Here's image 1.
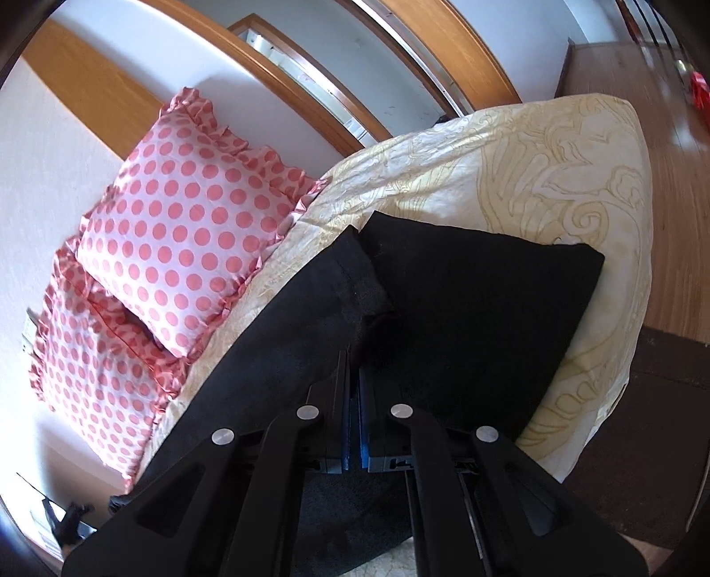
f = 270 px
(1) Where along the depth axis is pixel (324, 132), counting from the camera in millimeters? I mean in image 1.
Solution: 707
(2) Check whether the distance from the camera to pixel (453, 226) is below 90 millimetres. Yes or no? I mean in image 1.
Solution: No
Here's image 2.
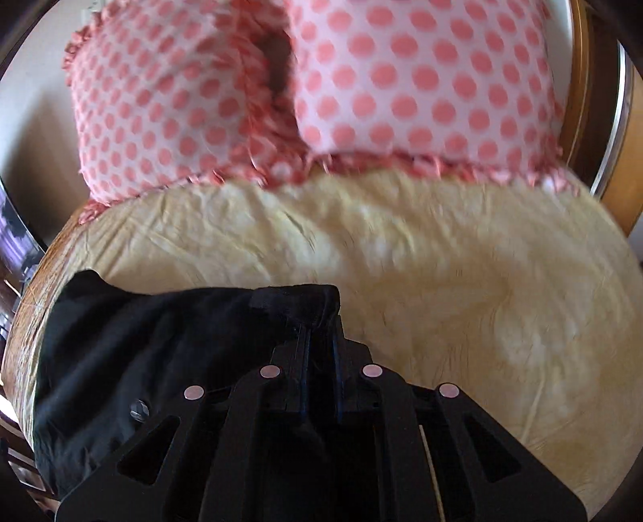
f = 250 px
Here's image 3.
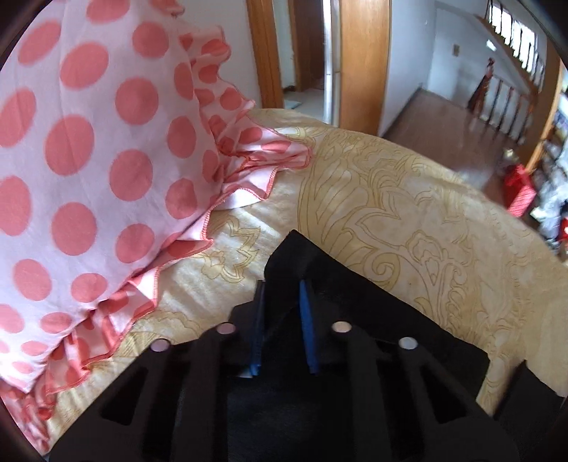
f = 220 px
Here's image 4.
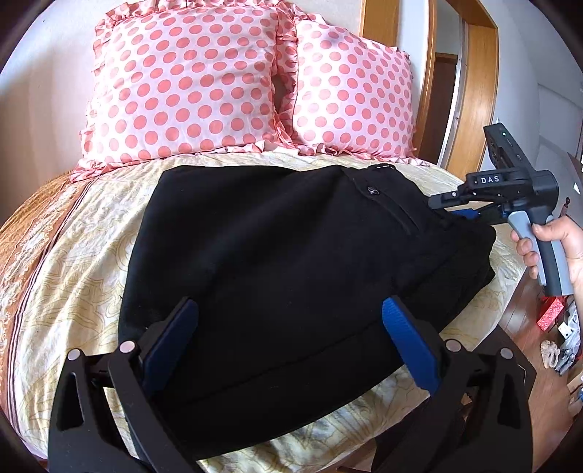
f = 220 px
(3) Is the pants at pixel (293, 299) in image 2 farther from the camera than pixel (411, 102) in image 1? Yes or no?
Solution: No
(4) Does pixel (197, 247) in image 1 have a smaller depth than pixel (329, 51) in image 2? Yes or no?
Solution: No
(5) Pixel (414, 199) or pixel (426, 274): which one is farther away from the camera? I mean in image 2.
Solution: pixel (414, 199)
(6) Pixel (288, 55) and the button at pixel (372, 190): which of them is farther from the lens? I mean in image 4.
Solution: pixel (288, 55)
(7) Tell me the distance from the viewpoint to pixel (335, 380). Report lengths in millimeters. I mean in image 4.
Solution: 93
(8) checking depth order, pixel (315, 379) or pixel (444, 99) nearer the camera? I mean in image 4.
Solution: pixel (315, 379)
